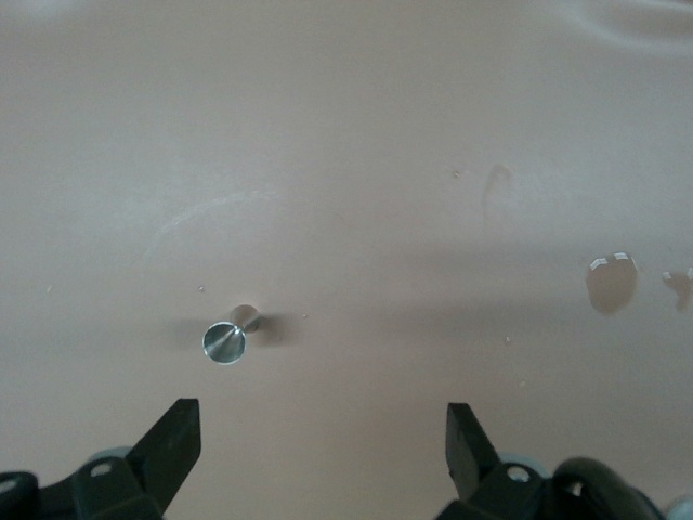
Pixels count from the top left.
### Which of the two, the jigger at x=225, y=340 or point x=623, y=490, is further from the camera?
the jigger at x=225, y=340

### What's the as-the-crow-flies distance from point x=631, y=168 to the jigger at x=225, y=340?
roughly 0.592 meters

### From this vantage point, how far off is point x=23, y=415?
roughly 0.581 meters

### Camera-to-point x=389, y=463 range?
roughly 0.609 meters

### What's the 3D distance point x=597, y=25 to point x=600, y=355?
roughly 0.461 meters

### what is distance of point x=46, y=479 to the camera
roughly 0.591 meters

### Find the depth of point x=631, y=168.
roughly 0.586 meters

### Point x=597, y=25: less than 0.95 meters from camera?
yes

